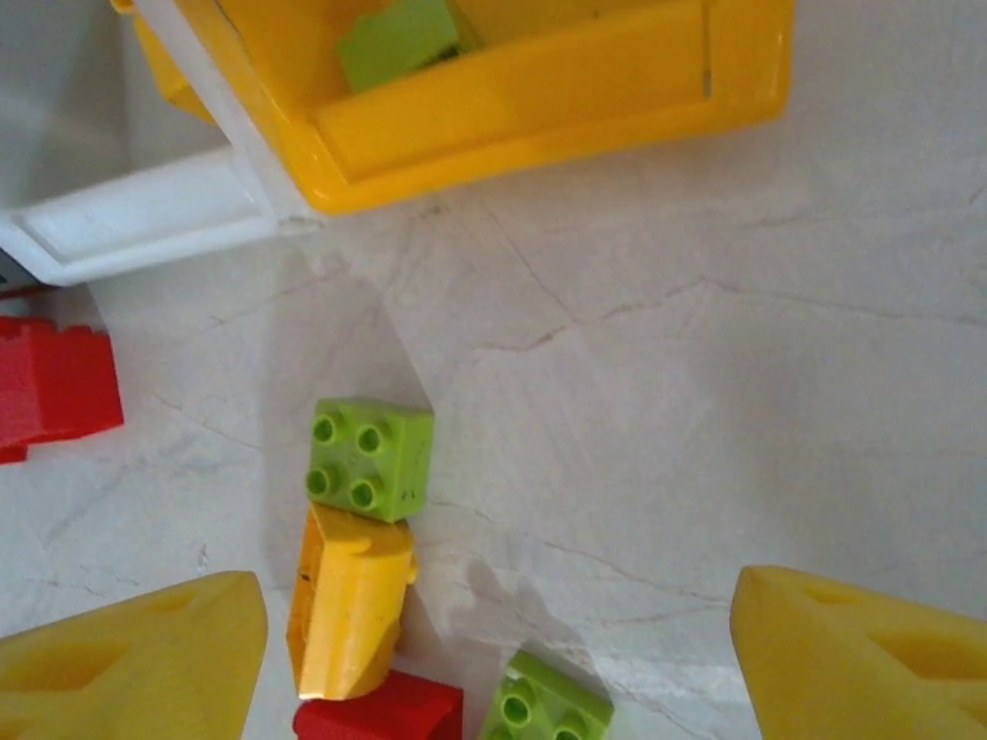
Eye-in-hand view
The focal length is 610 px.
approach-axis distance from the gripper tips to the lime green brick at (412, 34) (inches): 4.1
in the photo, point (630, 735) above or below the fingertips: below
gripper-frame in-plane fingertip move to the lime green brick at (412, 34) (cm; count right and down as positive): (-2.1, -8.2)
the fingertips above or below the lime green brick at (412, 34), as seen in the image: below
